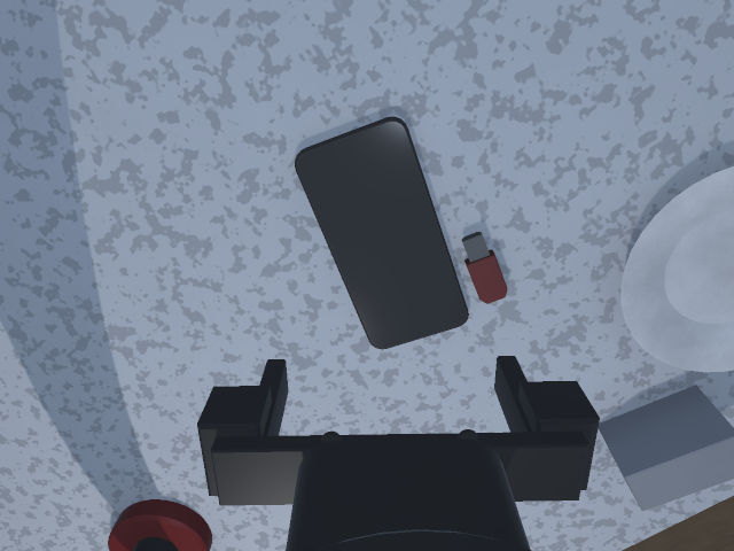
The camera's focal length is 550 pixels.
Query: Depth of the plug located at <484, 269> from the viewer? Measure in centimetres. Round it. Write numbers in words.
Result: thirty-eight centimetres
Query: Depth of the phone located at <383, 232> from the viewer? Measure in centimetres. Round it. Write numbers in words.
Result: thirty-seven centimetres
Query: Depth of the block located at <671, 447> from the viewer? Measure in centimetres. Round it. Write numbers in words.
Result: forty centimetres
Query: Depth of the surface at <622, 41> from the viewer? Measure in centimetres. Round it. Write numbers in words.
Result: thirty-three centimetres
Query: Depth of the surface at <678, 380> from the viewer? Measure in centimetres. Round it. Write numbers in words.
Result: forty-three centimetres
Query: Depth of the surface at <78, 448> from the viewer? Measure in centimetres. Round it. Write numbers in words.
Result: forty-seven centimetres
